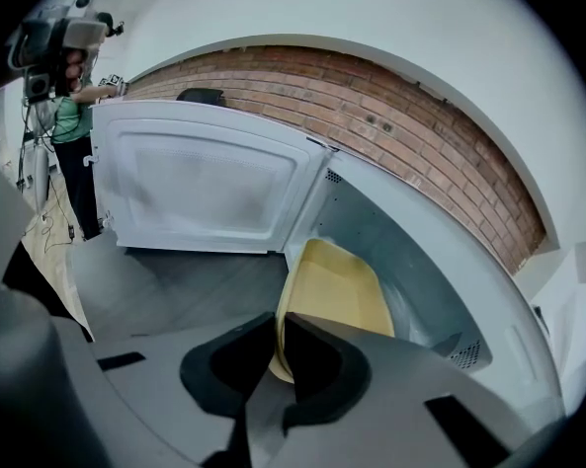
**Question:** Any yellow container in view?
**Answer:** yes

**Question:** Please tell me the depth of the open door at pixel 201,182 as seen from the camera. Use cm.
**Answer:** 20.5cm

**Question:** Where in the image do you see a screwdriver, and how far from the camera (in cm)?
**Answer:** I don't see the screwdriver anywhere in the frame.

